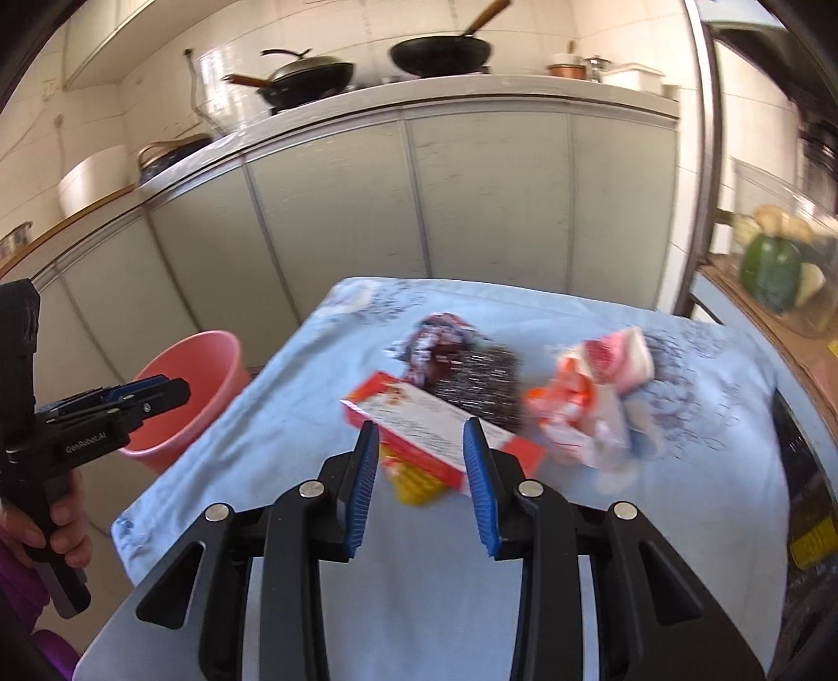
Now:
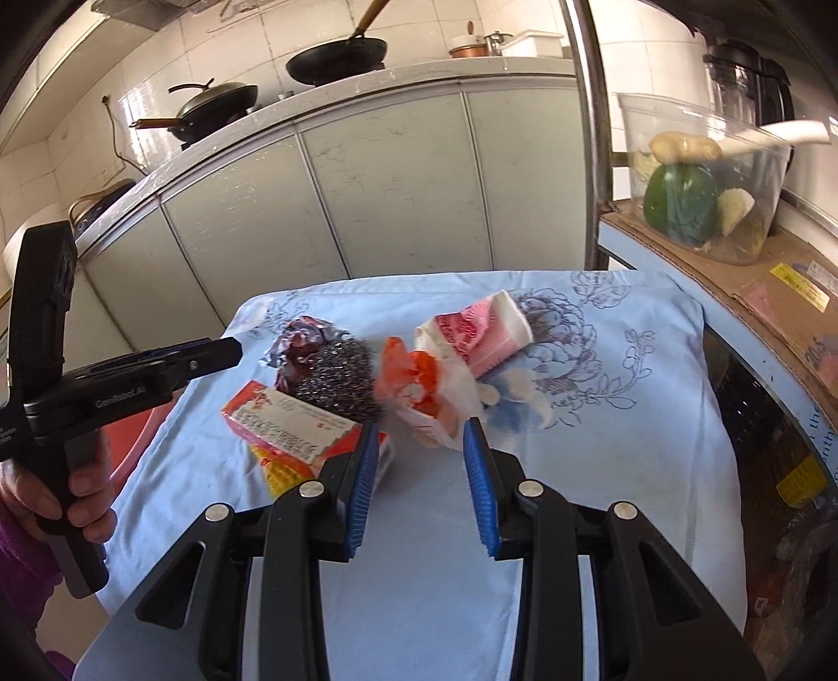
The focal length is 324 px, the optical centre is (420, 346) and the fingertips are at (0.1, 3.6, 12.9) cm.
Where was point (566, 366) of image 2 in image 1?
[675, 405]
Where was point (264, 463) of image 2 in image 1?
[390, 462]
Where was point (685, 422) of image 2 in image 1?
[758, 468]
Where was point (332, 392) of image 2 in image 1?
[482, 399]
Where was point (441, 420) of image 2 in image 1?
[593, 442]
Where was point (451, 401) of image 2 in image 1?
[599, 425]
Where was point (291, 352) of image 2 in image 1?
[434, 349]
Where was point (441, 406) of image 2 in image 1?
[592, 428]
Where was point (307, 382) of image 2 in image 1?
[450, 383]
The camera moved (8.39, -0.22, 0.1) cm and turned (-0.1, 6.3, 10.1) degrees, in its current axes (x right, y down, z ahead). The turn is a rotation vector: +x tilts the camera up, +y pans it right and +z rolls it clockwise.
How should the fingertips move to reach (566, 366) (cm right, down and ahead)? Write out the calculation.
Same point in image 1: (675, 405)
Lens distortion: too large to triangulate
Depth ~ 22.6 cm
Right of the camera ~ 11.1 cm
Down from the camera ~ 1.6 cm
From the fingertips = (right, down, depth) - fingertips = (11.1, 1.6, 22.6) - (0.1, 3.6, 12.9) = (11.0, -2.0, 9.7) cm
Between the fingers? no
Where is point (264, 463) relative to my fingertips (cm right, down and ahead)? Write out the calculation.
Same point in image 1: (390, 462)
Lens distortion: too large to triangulate
Depth ~ 20.0 cm
Right of the camera ~ -11.1 cm
Down from the camera ~ 8.3 cm
From the fingertips = (right, down, depth) - fingertips = (-11.1, 8.3, 20.0) - (0.1, 3.6, 12.9) = (-11.2, 4.7, 7.1) cm
Between the fingers? no
